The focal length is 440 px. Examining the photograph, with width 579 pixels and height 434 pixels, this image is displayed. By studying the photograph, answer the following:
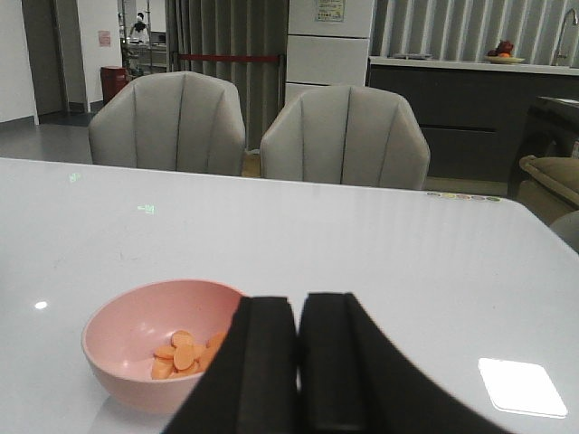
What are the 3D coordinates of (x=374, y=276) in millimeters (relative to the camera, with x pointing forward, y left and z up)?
(563, -111, -88)

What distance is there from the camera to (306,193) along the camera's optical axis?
33.74 inches

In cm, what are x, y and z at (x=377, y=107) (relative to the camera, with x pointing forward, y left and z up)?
(130.8, -26.6, 29.1)

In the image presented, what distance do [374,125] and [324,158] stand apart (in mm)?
177

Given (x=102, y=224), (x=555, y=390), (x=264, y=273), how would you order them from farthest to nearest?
(x=102, y=224)
(x=264, y=273)
(x=555, y=390)

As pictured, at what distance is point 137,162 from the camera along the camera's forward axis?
1.420 meters

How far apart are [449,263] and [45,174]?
0.772 metres

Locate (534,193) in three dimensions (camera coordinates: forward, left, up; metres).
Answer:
(1.517, -0.835, 0.046)

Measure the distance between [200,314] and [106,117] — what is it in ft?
3.593

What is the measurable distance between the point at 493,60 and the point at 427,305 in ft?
10.165

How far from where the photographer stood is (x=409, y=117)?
1263 millimetres

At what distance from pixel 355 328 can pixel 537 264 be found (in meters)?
0.618

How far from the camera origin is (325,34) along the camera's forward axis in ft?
9.994

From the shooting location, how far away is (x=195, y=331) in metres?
0.419

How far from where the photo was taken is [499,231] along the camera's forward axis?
720mm

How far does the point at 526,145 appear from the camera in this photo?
200.7 centimetres

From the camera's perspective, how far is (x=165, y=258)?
585 mm

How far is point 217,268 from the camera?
1.845ft

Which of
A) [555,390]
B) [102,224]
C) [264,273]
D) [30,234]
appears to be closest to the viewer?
[555,390]

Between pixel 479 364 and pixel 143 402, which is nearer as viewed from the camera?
pixel 143 402

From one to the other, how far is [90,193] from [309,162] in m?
0.688

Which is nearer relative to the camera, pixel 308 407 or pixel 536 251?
pixel 308 407

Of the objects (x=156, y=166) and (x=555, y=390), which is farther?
(x=156, y=166)
